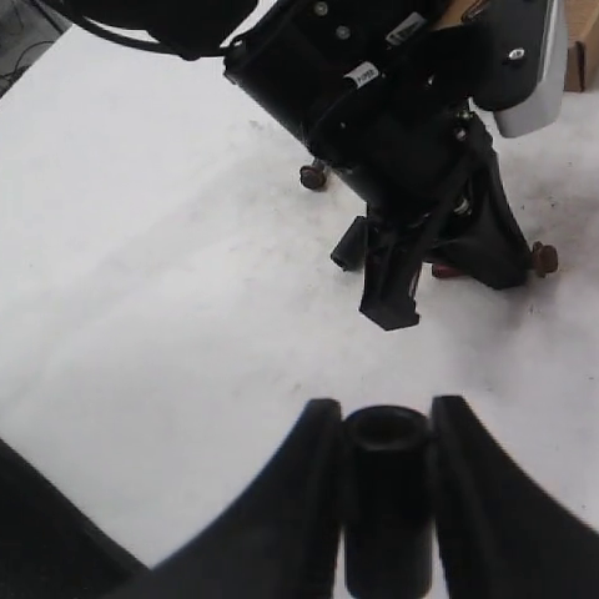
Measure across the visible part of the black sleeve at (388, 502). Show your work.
True span: about 1.5 cm
Opposite edges: (346, 502), (431, 502)
Apparent span = 431 - 346 = 85 px
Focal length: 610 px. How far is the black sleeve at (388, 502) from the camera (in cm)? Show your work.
Distance = focal length * true span / apparent span = 610 * 1.5 / 85 = 10.8 cm
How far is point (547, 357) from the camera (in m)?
0.320
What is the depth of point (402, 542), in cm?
10.7
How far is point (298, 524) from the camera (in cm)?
7.4
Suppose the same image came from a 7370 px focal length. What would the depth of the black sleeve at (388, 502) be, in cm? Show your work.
Distance = focal length * true span / apparent span = 7370 * 1.5 / 85 = 130.1 cm
